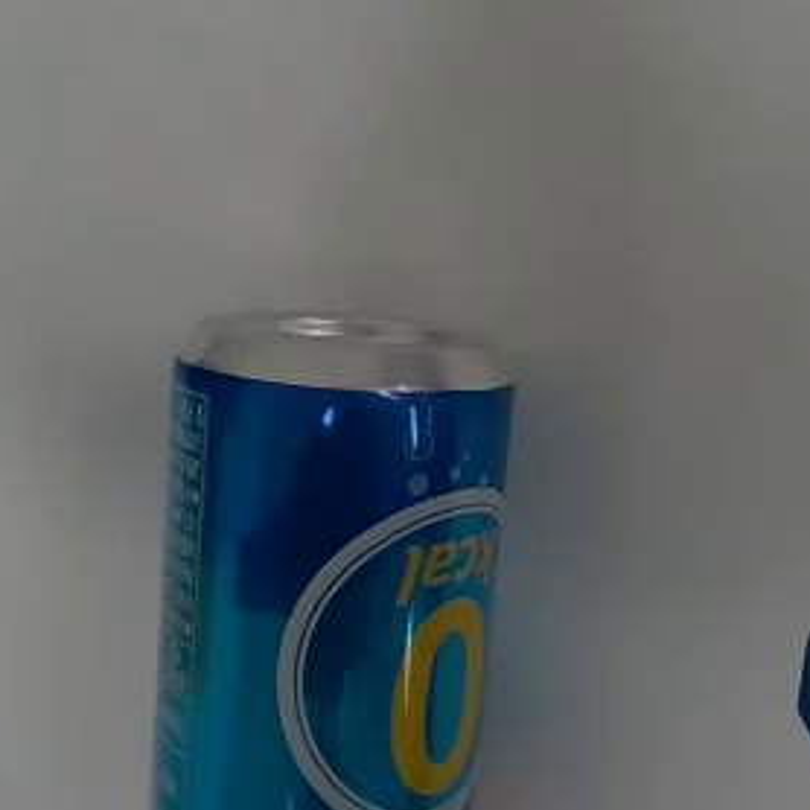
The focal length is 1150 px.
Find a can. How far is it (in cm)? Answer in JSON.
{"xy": [330, 534], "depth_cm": 15.6}
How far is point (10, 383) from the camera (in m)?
0.230
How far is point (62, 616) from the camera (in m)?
0.230
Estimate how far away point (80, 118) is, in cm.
22.0
